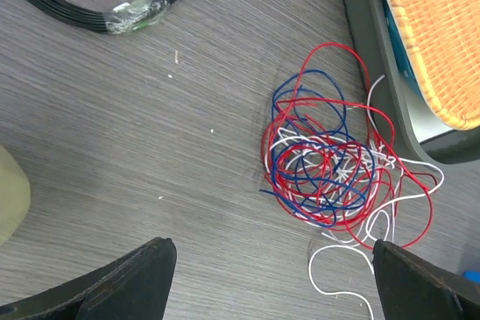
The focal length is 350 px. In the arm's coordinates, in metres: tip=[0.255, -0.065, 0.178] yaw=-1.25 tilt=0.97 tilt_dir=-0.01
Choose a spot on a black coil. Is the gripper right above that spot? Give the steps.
Black coil: pixel (79, 17)
Where the gripper would land: (194, 227)
Gap right in the picture: about -0.088 m
Gap up in the picture: about 0.157 m
Picture right, in the arm's axes = (cos(yaw), sin(yaw)) = (cos(-1.25), sin(-1.25)) = (0.315, -0.949)
Picture up, in the arm's axes = (-sin(yaw), cos(yaw)) = (0.949, 0.315)
Move = gap right * picture right + gap up * picture up = -0.088 * (0.315, -0.949) + 0.157 * (0.949, 0.315) = (0.121, 0.133) m
New position = tip + move = (0.255, -0.065) + (0.121, 0.133) = (0.376, 0.068) m
Length of the move = sqrt(0.121^2 + 0.133^2) = 0.180 m
Lined up (within 0.02 m)? 0.180 >= 0.02, so no
